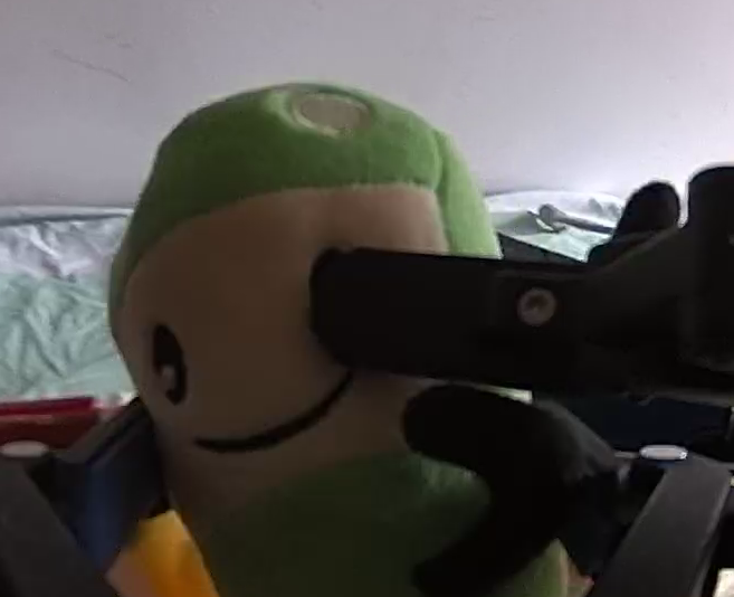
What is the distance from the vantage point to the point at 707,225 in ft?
0.27

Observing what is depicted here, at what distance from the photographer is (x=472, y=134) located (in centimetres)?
71.8

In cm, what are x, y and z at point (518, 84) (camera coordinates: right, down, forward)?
(13.3, -18.5, 70.3)

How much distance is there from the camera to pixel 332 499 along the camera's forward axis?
122mm

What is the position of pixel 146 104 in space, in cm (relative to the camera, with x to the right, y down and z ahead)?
(-16.9, -14.7, 61.2)

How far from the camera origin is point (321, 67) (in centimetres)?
63.9

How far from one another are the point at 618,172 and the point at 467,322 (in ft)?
2.41

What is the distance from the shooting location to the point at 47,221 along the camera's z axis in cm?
60.6

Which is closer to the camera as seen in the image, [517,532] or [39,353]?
[517,532]

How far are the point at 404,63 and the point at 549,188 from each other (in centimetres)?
20.6

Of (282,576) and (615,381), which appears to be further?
(282,576)

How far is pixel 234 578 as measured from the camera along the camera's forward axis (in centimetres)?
12.9

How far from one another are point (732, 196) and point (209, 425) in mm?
82

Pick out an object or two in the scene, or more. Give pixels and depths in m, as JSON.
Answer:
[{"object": "yellow toy", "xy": [169, 575], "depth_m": 0.219}, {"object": "green plush toy", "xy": [292, 318], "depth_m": 0.121}]

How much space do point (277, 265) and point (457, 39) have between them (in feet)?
1.92

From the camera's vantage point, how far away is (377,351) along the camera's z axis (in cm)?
11.6

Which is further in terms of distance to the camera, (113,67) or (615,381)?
(113,67)

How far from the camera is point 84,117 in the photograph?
23.63 inches
